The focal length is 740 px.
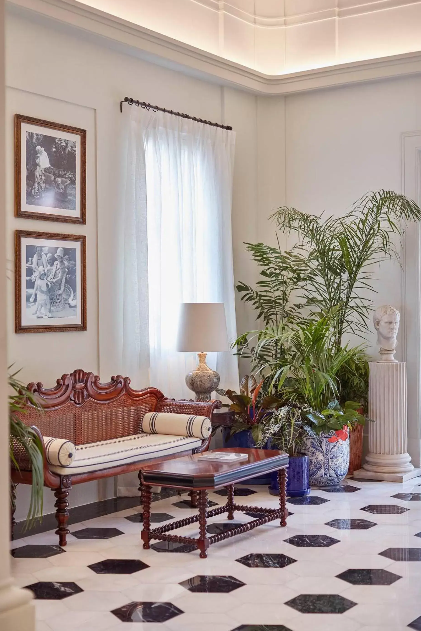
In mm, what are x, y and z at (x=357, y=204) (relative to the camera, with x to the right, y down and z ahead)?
(1421, -1071, 7176)

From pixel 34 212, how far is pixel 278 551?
9.42 feet

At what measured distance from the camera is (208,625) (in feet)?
10.9

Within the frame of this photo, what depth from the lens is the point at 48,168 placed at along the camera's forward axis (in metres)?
5.44

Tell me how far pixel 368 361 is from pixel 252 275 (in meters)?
1.43

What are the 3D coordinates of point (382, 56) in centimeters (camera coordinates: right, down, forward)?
(160, -241, 692)

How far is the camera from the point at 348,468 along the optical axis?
638 cm

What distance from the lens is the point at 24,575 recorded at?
4.04m

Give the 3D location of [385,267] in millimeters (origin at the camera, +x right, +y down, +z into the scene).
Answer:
(1645, -452, 6990)

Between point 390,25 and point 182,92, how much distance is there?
205 cm

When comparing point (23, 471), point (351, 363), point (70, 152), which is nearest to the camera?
point (23, 471)

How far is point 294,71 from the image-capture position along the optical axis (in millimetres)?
7423

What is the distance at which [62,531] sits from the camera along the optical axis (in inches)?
180

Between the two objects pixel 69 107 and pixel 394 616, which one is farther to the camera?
pixel 69 107

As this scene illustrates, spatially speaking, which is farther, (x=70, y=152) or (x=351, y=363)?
(x=351, y=363)

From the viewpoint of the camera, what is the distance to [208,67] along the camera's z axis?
670 cm

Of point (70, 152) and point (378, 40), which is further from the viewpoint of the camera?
point (378, 40)

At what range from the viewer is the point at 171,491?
20.2 feet

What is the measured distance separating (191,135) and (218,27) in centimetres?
115

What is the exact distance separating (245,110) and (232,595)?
509cm

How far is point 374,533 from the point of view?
4.79 metres

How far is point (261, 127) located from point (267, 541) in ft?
14.6

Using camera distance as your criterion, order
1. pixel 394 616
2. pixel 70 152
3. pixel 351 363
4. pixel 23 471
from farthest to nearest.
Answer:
pixel 351 363 → pixel 70 152 → pixel 23 471 → pixel 394 616
